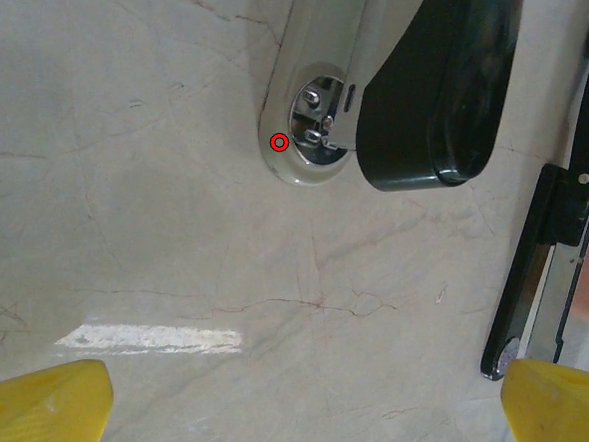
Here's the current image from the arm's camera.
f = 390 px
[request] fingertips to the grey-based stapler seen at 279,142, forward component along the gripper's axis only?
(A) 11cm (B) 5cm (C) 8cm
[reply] (B) 5cm
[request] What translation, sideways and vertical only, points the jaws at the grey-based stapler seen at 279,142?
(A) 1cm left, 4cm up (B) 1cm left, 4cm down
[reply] (A) 1cm left, 4cm up
